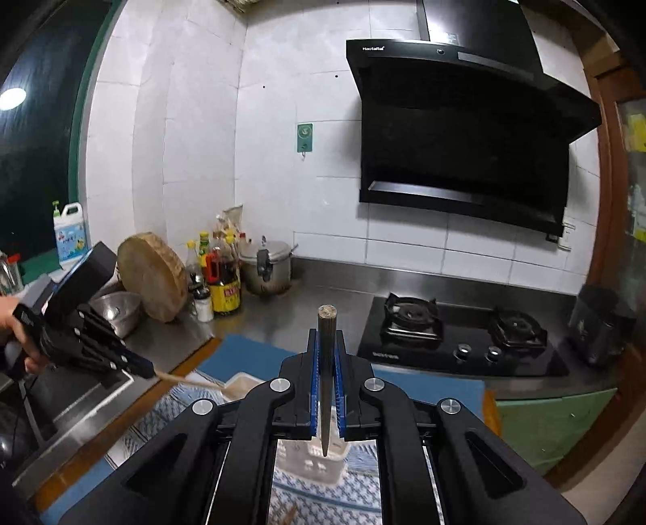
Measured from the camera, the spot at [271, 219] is 1120 mm away.
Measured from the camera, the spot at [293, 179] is 1026 mm away.
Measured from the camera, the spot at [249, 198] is 1119 mm away.
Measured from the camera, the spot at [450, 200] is 806 mm away.
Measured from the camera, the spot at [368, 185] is 892 mm away.
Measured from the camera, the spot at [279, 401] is 73 mm away.
